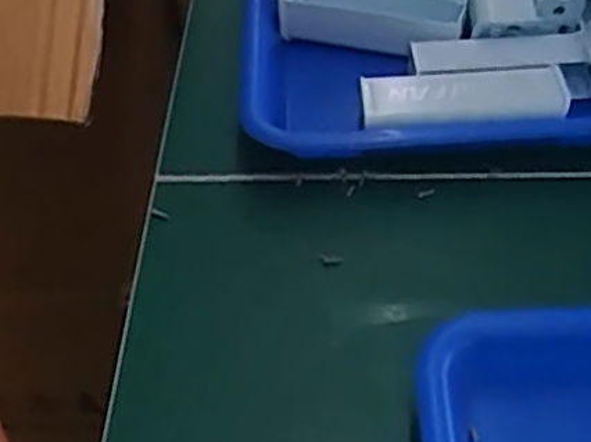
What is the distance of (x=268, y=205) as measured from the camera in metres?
0.41

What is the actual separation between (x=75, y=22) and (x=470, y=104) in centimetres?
20.1

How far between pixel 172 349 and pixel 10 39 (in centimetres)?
18.4

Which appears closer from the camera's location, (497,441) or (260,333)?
(497,441)

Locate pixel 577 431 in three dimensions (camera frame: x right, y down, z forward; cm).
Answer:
(10.5, 7.8, 30.6)

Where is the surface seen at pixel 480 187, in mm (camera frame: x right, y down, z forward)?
(91, -16, 407)

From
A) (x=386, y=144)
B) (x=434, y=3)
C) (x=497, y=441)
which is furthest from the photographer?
(x=434, y=3)

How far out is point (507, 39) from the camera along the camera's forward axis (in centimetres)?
43.0

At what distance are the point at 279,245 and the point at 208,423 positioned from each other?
9.4 centimetres

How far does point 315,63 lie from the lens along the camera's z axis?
18.48 inches

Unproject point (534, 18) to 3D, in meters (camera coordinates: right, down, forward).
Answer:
(0.122, -0.103, 0.423)

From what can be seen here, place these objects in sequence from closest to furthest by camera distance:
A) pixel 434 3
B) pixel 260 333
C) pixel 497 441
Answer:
pixel 497 441 → pixel 260 333 → pixel 434 3

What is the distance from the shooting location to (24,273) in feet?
2.36

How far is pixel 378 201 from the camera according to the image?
15.77 inches

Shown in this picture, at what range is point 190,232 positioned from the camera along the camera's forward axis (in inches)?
15.68

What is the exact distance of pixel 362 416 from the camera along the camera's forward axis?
0.32 metres

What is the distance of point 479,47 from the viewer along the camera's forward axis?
0.43m

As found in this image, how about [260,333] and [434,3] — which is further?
[434,3]

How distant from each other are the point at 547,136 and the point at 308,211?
0.392 ft

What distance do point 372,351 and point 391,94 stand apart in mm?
139

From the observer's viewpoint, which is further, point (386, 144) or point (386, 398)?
point (386, 144)

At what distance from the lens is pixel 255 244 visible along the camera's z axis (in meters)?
0.39

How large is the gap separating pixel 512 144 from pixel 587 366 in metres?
0.13
